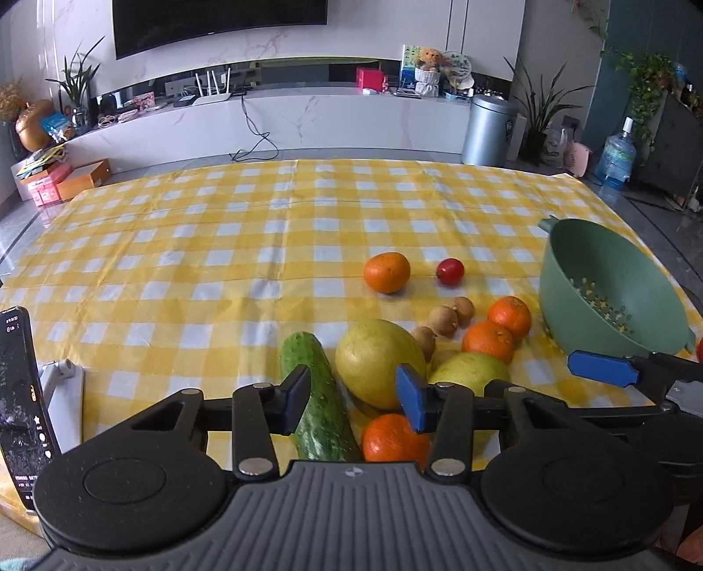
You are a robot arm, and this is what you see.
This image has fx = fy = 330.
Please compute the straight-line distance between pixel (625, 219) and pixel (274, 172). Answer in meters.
2.033
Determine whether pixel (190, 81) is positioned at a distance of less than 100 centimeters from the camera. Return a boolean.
False
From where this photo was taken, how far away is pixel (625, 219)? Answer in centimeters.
144.7
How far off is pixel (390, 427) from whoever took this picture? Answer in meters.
0.191
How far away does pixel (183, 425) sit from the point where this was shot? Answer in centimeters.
7.3
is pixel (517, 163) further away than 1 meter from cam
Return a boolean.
True
